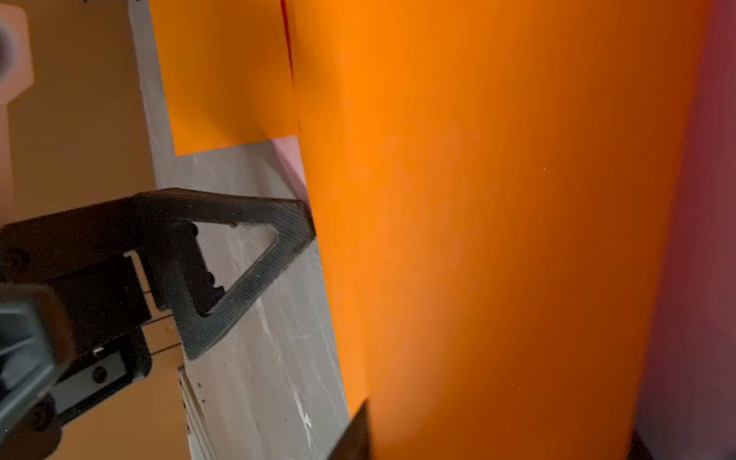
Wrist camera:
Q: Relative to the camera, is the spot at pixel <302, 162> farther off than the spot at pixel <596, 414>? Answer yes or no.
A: Yes.
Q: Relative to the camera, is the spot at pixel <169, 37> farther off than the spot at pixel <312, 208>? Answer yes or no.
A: Yes.
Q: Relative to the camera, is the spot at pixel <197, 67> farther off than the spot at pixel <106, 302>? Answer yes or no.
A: Yes.
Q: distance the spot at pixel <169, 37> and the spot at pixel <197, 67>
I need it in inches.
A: 3.2 in.
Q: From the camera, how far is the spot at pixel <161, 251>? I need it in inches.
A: 9.6 in.
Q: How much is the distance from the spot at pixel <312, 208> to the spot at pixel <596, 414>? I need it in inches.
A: 5.5 in.
